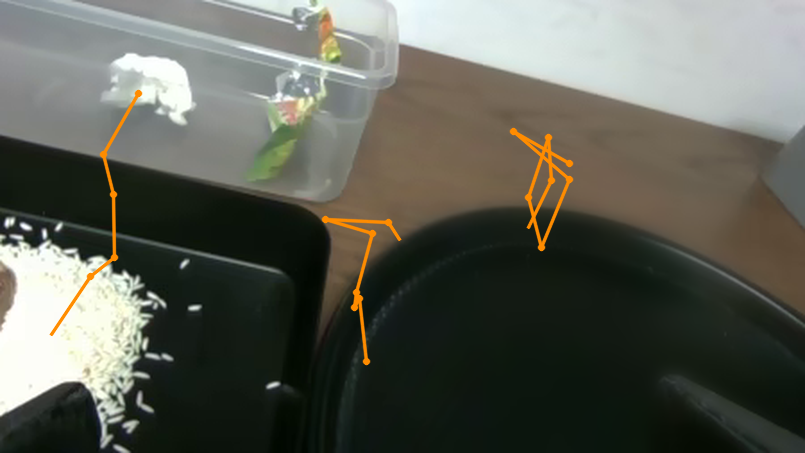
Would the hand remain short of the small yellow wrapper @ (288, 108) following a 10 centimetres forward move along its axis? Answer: Yes.
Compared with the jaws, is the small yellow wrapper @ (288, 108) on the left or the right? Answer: Left.
